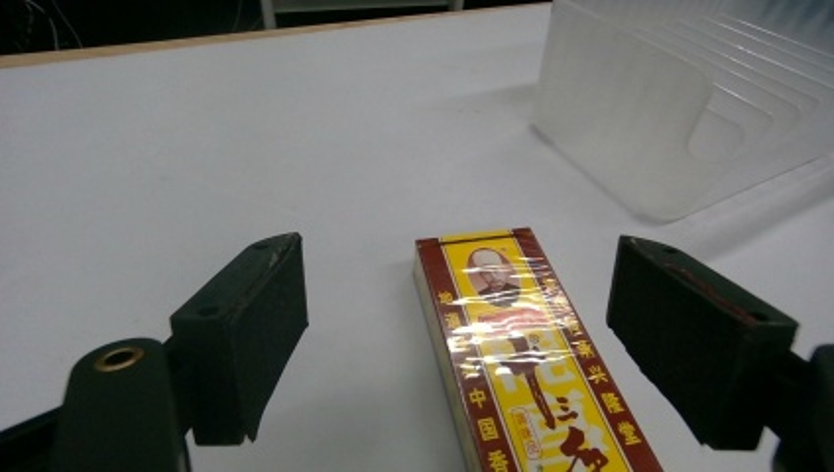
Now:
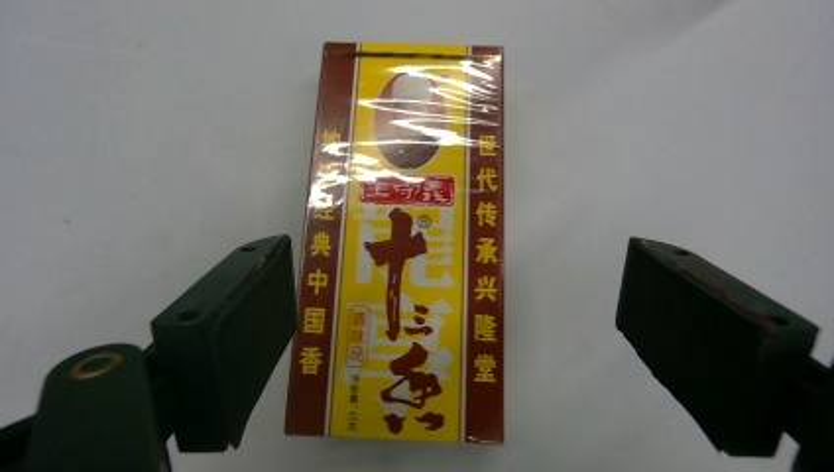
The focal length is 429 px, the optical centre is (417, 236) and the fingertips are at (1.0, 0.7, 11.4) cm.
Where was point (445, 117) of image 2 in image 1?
[515, 271]
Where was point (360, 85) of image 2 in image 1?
[451, 261]
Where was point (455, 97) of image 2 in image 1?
[516, 259]
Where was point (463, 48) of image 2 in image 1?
[506, 231]
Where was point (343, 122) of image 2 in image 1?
[449, 285]
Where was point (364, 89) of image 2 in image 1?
[455, 263]
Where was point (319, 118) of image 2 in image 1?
[431, 286]
